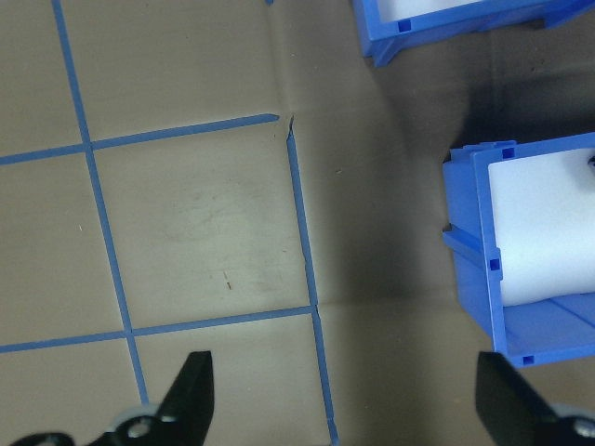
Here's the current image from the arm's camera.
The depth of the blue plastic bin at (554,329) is 43.8 centimeters.
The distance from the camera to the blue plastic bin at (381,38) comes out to 35.2 centimeters.
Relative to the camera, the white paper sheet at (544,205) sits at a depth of 48.7 centimeters.
